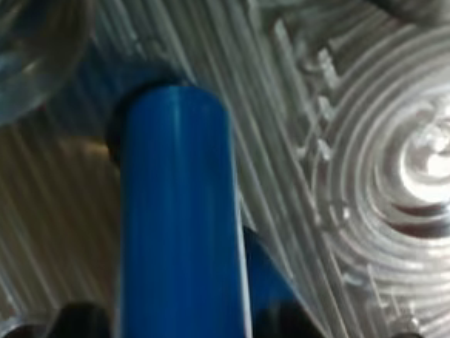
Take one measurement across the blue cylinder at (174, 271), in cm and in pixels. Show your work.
Real size ≈ 1.4 cm
Endpoints: (122, 271), (242, 271)
Size in the image = 242 - 122 = 120 px
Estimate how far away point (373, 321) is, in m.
0.18
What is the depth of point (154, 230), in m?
0.12
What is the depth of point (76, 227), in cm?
15.8
